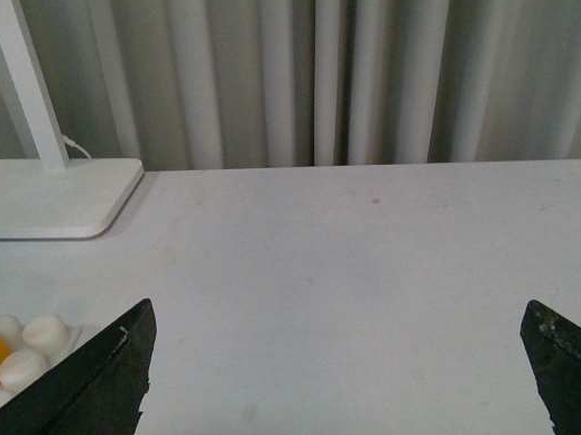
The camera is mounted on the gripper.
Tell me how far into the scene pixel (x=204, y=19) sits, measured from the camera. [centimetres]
approximately 50.3 centimetres
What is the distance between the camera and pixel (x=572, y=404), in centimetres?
approximately 8.3 centimetres
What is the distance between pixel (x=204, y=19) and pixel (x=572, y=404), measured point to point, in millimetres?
approximately 516 millimetres
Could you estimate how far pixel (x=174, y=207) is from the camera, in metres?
approximately 0.489 metres
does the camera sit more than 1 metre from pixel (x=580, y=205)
no
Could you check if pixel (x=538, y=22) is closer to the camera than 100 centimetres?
yes
